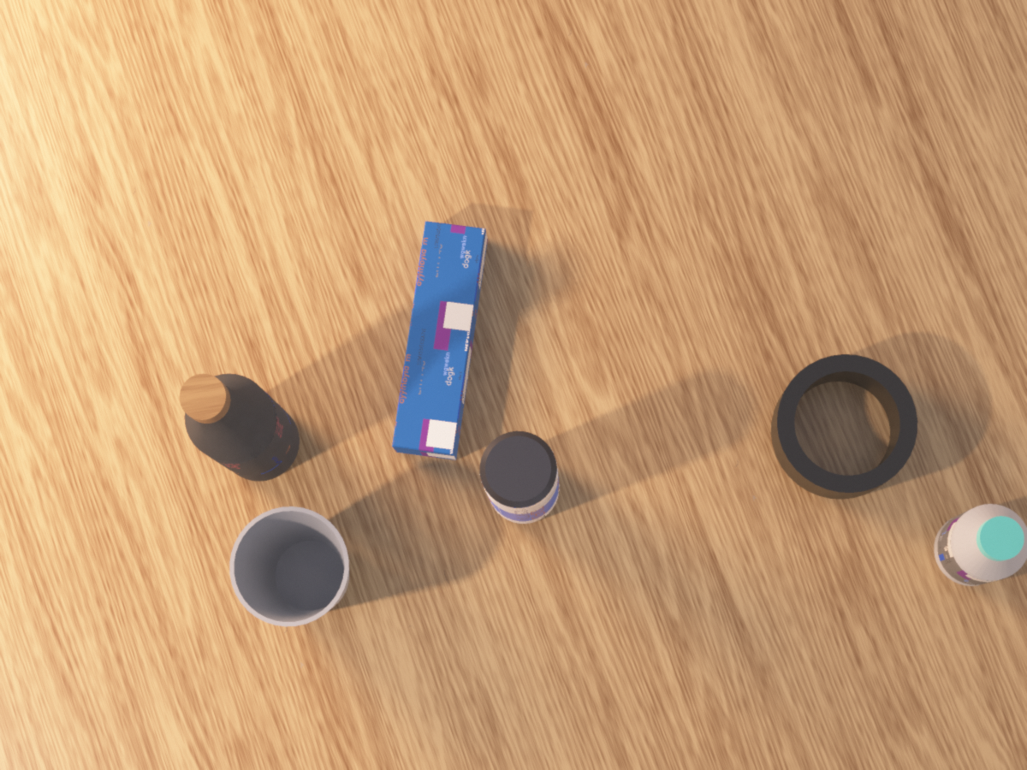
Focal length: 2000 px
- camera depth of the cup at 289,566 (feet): 4.9
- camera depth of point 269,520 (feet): 4.6
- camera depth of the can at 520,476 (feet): 4.5
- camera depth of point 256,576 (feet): 4.7
